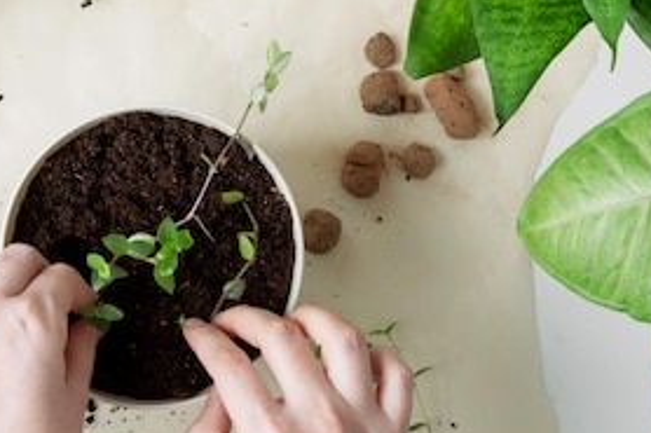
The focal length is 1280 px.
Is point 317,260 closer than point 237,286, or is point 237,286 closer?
point 237,286

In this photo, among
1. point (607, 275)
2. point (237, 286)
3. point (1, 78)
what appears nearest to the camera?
point (607, 275)

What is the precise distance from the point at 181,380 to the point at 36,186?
0.15 m

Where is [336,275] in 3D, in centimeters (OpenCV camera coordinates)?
(1, 4, 93)

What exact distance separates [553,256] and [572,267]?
10mm

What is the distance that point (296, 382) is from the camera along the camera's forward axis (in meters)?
0.70

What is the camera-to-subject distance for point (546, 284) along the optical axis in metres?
0.95

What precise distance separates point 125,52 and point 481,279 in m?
0.31

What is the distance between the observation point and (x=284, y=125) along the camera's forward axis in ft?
3.07

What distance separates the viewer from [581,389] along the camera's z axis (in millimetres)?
954

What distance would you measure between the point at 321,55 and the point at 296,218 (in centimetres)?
19

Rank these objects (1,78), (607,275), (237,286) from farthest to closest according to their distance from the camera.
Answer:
1. (1,78)
2. (237,286)
3. (607,275)

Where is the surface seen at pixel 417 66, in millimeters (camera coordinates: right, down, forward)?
(49, -81, 703)

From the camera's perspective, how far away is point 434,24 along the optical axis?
0.69 m

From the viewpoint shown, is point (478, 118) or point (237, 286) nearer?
point (237, 286)

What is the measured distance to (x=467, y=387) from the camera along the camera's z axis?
3.09ft

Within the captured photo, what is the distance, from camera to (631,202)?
1.99 ft

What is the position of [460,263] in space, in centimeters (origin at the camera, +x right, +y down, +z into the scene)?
(10, 3, 94)

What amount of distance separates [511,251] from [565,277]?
320 mm

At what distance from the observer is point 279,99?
3.07 ft

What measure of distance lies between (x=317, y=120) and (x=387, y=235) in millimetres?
97

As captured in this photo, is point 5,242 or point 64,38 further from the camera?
point 64,38

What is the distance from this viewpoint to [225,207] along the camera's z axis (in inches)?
31.4
